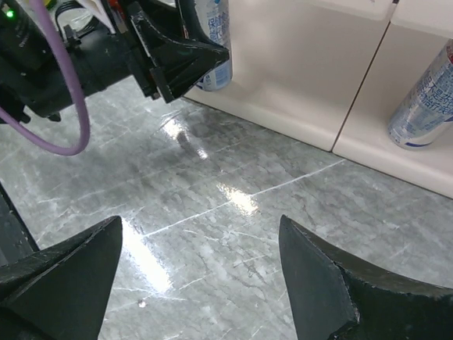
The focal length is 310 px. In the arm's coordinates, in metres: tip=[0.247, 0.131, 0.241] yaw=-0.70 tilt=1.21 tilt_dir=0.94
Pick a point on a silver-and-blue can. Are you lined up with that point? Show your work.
Silver-and-blue can: pixel (425, 112)
Spot straight below the gripper: (241, 263)
Gap right in the image ≈ 0.187 m
Gap up in the image ≈ 0.129 m
Image right, in the arm's axes = (cos(yaw), sin(yaw)) = (cos(-0.70), sin(-0.70)) = (0.765, -0.644)
Image up, in the arm's axes = (-sin(yaw), cos(yaw)) = (0.644, 0.765)
Move = gap right * image right + gap up * image up = 0.187 * (0.765, -0.644) + 0.129 * (0.644, 0.765) = (0.226, -0.022) m
Goal = tip + move = (0.247, 0.131) + (0.226, -0.022) = (0.473, 0.109) m
Length of the move = sqrt(0.226^2 + (-0.022)^2) = 0.227 m
Lined up (within 0.02 m)? 0.227 >= 0.02, so no
